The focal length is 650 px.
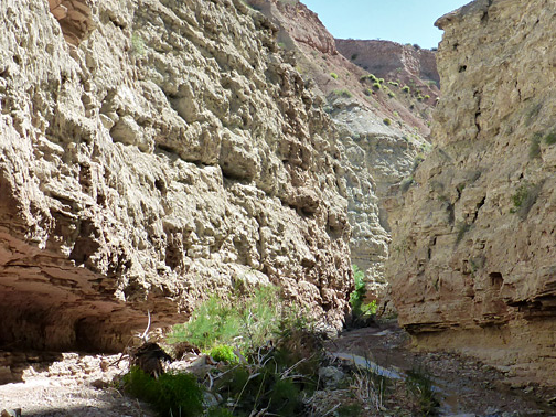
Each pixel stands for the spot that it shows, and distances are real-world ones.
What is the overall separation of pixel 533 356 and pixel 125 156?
9.43 m

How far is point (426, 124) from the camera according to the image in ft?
209

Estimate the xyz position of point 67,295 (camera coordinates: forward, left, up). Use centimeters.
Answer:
(1038, 310, -127)

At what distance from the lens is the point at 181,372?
32.7 feet

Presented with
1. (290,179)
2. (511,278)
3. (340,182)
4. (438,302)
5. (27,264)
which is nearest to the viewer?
(27,264)

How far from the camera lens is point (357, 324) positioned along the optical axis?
27.8m

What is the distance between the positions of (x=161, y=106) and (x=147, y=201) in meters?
4.48

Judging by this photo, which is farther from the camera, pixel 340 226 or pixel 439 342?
pixel 340 226

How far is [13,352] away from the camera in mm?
9837

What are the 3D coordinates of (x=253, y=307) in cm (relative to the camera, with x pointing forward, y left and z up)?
(1660, 56, -242)

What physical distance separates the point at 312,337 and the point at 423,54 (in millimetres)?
67838

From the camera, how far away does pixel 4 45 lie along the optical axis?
8.23 metres

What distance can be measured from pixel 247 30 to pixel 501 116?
10120mm

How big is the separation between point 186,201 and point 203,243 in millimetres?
1152

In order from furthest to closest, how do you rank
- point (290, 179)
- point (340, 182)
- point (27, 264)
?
point (340, 182) > point (290, 179) > point (27, 264)

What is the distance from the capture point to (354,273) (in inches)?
1344

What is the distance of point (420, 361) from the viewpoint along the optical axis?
673 inches

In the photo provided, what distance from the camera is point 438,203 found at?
62.1 feet

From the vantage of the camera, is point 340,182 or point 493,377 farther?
point 340,182

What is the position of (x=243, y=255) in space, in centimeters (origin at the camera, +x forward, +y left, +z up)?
(1865, 91, -128)

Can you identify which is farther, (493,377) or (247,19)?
(247,19)

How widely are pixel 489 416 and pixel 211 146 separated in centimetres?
1073

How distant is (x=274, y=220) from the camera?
21.0m
